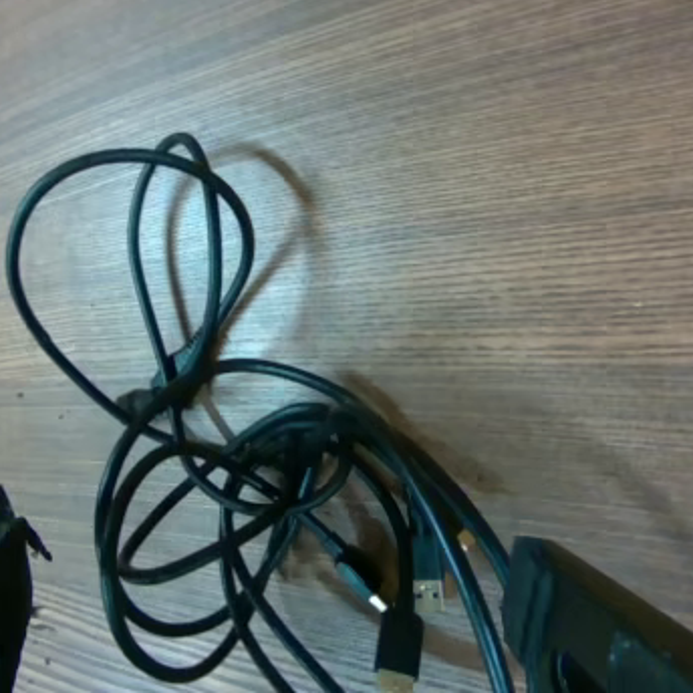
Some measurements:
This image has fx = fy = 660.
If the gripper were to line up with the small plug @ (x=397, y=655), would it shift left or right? Right.
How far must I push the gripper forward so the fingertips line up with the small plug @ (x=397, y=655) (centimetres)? 9.8 centimetres.
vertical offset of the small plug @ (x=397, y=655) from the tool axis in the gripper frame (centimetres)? 14.0 centimetres down.
